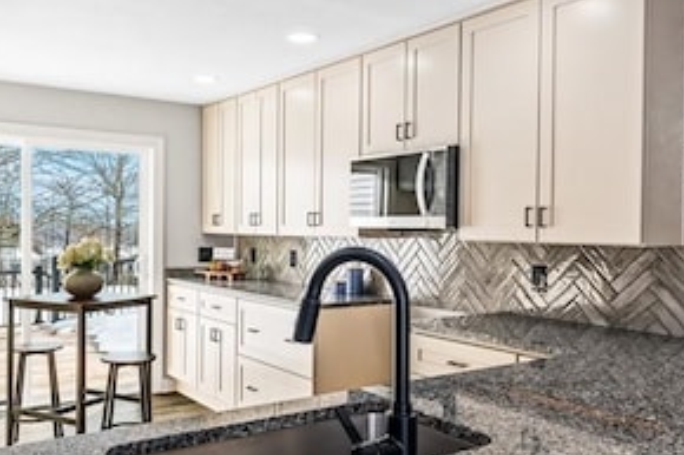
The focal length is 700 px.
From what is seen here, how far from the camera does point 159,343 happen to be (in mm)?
5467

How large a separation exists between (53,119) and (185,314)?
5.46 feet

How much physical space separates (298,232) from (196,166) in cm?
149

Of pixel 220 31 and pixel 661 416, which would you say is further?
pixel 220 31

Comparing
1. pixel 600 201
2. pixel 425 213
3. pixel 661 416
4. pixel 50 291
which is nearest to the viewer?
pixel 661 416

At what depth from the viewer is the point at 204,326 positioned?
4.79m

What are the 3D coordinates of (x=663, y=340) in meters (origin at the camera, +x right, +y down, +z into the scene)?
(1.22, 0.43, 2.68)

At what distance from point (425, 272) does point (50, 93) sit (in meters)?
2.91

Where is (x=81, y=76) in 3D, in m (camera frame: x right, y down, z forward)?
(-1.69, -0.98, 4.47)

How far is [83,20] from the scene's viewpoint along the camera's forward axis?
3.28m

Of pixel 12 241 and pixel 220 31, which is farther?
pixel 12 241

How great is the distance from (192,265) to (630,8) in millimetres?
3825

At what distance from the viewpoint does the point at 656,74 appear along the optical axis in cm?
263

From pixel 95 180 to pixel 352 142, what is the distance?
2.24m

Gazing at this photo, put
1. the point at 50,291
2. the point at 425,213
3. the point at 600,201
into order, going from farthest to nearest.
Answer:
1. the point at 50,291
2. the point at 425,213
3. the point at 600,201

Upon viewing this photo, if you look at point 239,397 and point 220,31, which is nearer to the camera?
point 220,31

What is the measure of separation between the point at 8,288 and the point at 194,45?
2.34 meters

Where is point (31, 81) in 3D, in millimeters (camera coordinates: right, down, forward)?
(-2086, -978, 4622)

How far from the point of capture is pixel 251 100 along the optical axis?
16.0 ft

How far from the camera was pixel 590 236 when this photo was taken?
2711 millimetres

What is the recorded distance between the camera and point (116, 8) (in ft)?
10.2

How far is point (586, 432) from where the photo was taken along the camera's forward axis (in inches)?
55.4

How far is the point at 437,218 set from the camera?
3.23 meters
